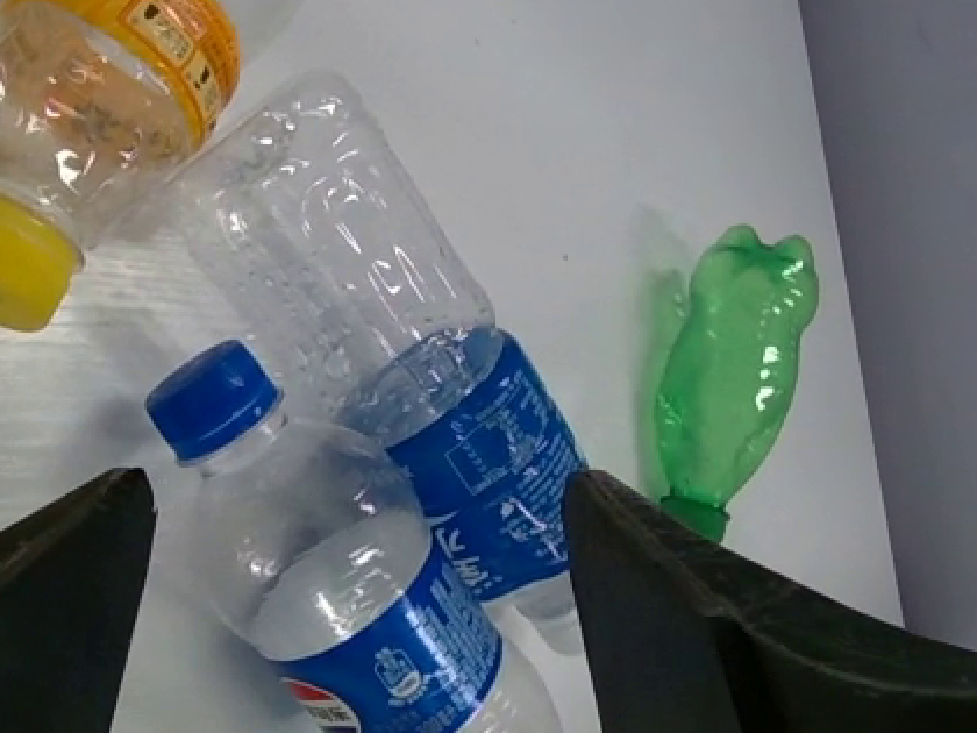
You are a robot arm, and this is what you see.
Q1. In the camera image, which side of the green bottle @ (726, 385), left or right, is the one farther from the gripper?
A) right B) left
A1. A)

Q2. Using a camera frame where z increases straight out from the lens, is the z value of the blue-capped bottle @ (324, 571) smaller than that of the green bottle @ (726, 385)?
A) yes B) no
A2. A)

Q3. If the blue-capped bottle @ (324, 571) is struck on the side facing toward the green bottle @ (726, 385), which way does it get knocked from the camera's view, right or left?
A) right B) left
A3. B)

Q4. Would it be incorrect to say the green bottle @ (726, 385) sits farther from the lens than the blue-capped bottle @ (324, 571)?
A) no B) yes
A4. A)

